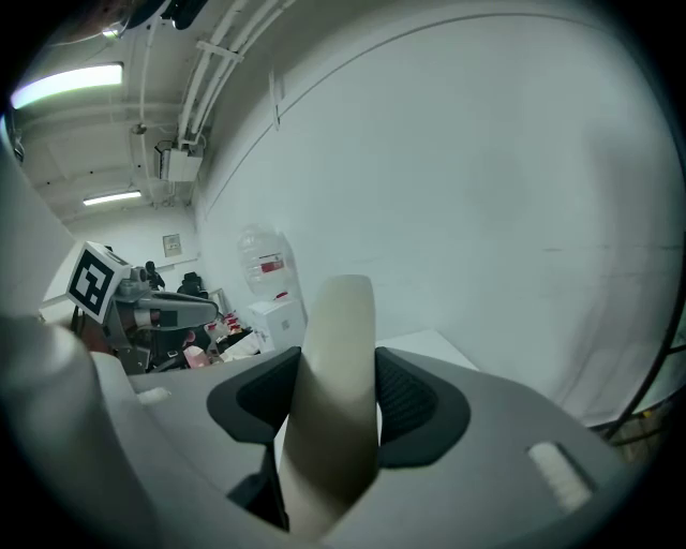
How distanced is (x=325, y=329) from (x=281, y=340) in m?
0.983

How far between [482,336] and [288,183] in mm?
1234

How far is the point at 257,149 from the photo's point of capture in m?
1.037

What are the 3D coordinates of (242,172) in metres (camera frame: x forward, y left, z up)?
(1.245, 0.933, 0.930)

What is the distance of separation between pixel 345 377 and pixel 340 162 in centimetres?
81.6

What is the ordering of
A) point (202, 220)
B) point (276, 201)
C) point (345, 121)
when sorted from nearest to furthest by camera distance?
point (345, 121)
point (276, 201)
point (202, 220)

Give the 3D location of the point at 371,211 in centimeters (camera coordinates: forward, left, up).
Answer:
(64.6, -12.2, 24.7)

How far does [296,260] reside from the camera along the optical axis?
1.002 meters

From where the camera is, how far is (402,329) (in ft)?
2.209

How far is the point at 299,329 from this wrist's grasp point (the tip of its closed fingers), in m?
1.033

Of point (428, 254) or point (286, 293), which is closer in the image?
point (428, 254)

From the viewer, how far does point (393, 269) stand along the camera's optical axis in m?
0.645

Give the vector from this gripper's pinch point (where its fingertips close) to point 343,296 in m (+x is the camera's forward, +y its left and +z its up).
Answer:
(0.005, -0.008, 0.035)

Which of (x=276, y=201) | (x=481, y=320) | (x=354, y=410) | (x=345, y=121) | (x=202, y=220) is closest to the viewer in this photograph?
(x=354, y=410)

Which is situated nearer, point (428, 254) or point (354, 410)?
point (354, 410)

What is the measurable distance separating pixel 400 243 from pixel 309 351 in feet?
1.941

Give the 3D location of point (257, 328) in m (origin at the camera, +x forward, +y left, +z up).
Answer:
(0.965, 0.555, -0.380)

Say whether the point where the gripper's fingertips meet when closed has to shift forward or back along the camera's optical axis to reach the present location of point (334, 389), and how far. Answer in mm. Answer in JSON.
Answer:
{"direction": "back", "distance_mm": 31}

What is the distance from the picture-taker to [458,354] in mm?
416

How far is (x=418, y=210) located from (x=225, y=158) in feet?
7.394

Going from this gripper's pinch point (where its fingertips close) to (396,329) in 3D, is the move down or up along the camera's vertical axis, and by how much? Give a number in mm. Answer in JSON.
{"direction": "down", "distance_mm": 214}

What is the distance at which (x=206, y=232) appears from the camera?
8.213 ft

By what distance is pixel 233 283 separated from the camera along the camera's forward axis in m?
1.940

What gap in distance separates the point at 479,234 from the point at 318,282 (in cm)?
78.8

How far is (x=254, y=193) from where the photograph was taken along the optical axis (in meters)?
1.168

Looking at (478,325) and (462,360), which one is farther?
(478,325)

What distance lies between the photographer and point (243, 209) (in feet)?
4.382
